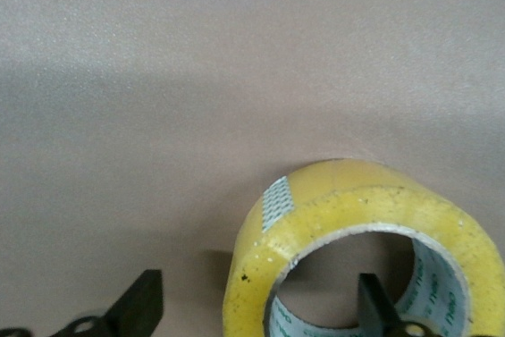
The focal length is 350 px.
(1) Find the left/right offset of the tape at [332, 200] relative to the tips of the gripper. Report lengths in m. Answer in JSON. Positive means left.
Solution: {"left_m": -0.027}
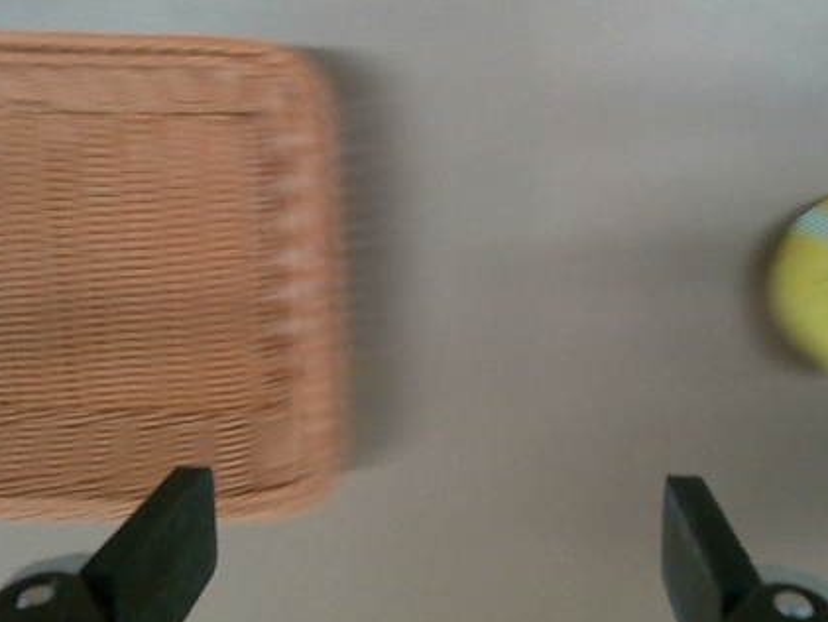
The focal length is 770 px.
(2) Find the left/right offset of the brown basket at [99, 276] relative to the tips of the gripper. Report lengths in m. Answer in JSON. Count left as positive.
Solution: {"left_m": 0.205}
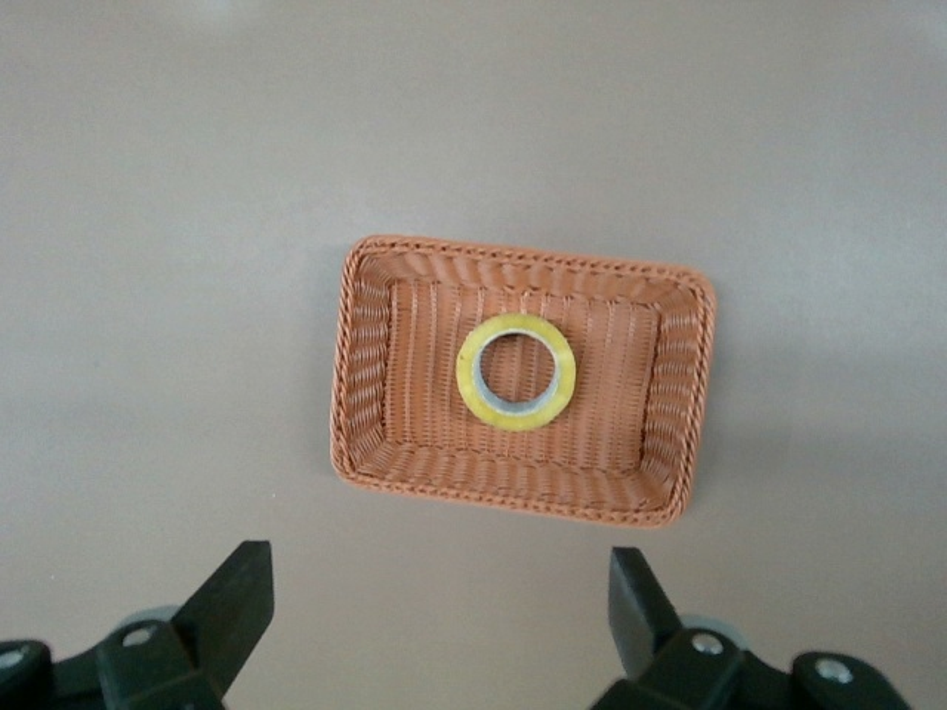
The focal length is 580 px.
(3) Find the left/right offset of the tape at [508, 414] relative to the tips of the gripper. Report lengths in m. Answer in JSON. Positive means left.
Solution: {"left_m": -0.038}
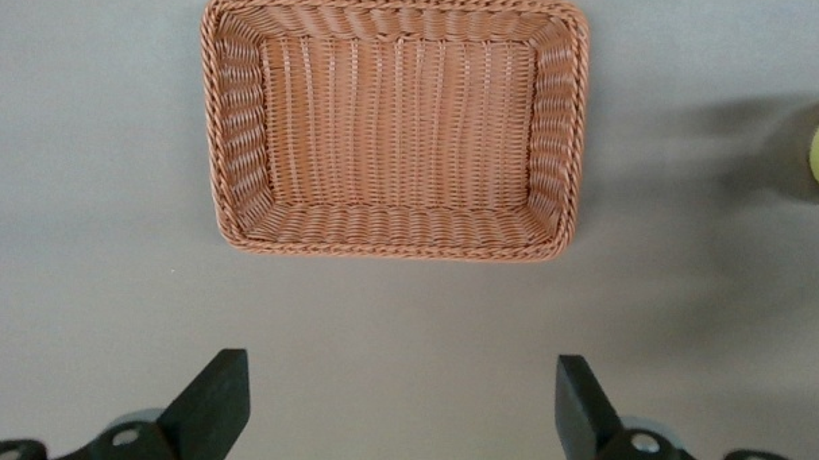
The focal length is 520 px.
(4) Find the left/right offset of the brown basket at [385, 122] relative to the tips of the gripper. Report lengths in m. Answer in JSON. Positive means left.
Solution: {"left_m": 0.042}
